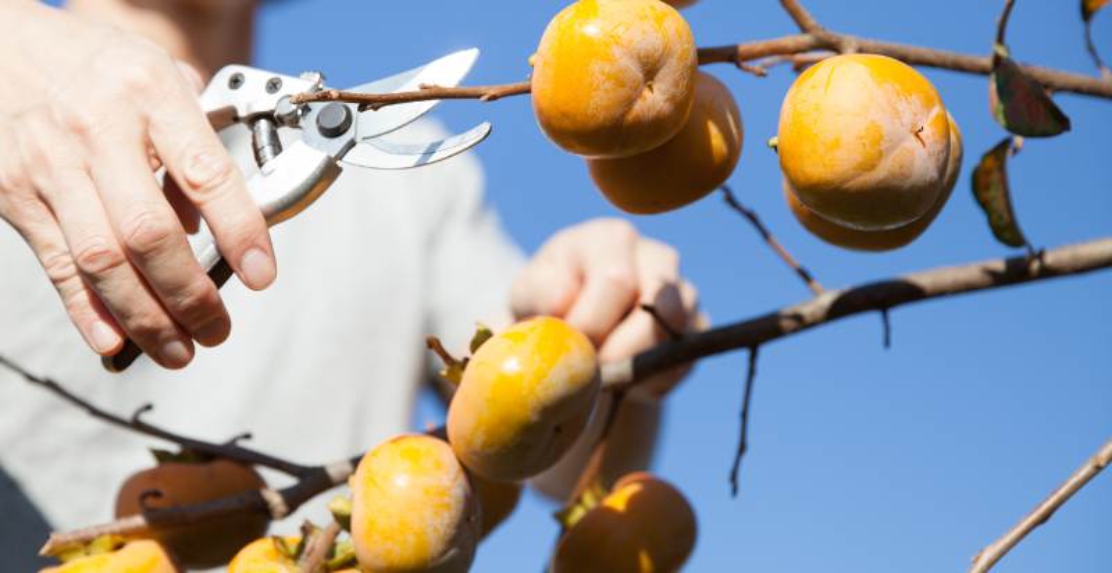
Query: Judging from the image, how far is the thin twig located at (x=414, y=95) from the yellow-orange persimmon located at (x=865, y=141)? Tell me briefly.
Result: ~171 millimeters
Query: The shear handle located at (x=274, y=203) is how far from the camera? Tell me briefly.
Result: Somewhere near 735 millimeters.
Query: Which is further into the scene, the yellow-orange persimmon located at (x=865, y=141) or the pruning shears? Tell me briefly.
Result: the pruning shears
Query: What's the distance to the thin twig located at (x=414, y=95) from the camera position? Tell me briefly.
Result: Somewhere near 684 millimeters.
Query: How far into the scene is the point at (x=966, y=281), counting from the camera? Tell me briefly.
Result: Roughly 757 millimeters.
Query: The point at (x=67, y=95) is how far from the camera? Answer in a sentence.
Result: I'd say 739 millimeters.
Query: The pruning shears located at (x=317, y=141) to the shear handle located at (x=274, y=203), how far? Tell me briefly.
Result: About 39 millimeters, straight-line.
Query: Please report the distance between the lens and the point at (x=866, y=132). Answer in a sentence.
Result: I'd estimate 645 millimeters.
